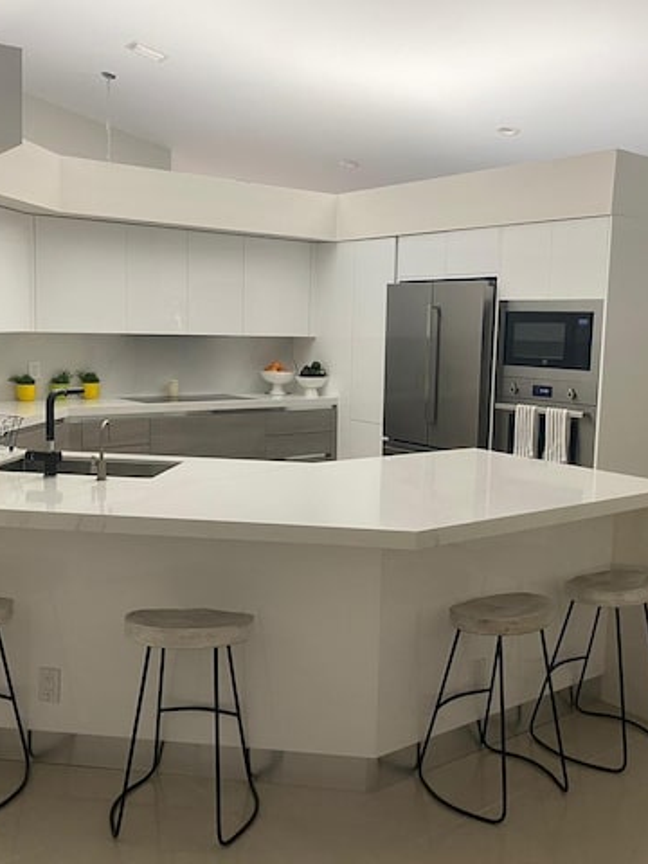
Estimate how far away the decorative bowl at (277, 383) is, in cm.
647.9
